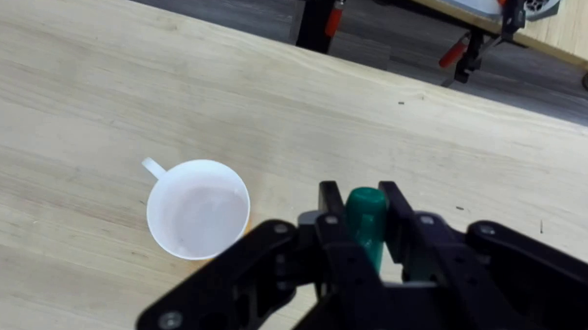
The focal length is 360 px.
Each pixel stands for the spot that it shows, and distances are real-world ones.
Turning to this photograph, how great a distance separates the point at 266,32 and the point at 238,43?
3.781 ft

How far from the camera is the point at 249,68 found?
1.271 feet

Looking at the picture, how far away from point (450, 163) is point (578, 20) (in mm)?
426

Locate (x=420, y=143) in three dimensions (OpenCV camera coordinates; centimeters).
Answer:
(13.4, -2.3, 38.0)

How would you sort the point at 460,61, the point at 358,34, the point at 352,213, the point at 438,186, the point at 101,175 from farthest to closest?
the point at 358,34 > the point at 460,61 > the point at 438,186 > the point at 101,175 > the point at 352,213

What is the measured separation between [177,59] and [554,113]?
166.9 centimetres

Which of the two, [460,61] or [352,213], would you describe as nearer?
[352,213]

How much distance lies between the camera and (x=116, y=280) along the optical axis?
311 mm

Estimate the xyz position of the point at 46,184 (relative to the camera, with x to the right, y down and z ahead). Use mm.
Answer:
(-228, 18, 330)

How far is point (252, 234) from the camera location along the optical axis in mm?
116

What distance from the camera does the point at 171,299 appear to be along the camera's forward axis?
88 mm

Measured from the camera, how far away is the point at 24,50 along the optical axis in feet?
1.210

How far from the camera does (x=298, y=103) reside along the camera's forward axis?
14.98 inches

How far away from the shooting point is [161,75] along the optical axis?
37.5cm

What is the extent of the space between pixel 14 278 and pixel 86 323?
0.074 meters

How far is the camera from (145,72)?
14.74 inches

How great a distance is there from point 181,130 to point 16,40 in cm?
19.8

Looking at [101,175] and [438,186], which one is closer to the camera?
[101,175]

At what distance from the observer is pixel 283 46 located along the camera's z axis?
40.0 cm

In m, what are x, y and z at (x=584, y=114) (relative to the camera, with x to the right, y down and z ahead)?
(1.235, -0.213, 1.523)

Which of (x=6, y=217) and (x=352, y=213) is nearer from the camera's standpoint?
(x=352, y=213)

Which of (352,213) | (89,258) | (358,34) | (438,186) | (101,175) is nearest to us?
(352,213)

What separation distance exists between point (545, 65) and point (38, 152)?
1.881m
